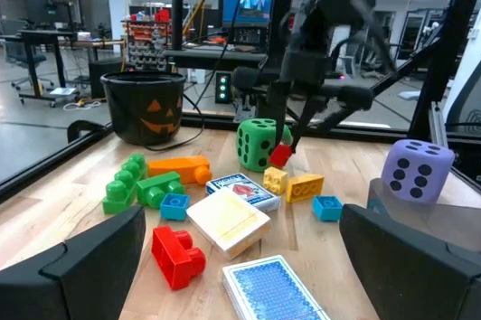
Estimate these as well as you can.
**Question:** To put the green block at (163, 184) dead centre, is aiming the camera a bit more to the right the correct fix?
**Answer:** no

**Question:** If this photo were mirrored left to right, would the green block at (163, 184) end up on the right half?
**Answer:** yes

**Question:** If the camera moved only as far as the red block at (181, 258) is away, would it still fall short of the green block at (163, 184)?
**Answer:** yes

